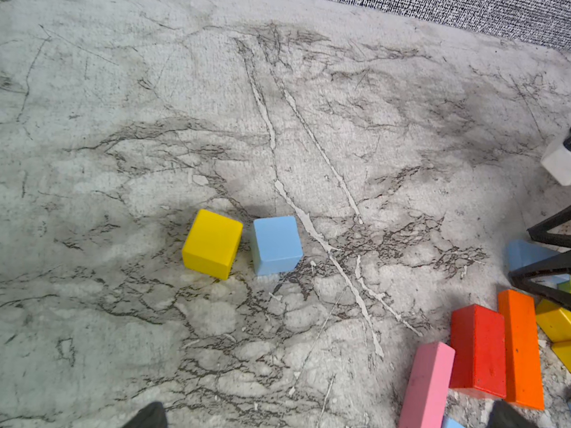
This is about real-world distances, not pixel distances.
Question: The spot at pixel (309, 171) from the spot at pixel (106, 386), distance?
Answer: 0.197 meters.

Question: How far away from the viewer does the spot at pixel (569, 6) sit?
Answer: 0.468 meters.

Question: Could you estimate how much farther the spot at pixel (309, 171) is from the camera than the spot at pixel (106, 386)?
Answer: 0.092 meters.

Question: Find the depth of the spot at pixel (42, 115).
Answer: 0.248 meters.

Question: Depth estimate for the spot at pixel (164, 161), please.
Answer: 0.254 meters.

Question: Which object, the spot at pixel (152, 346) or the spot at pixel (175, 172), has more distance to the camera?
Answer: The spot at pixel (175, 172).

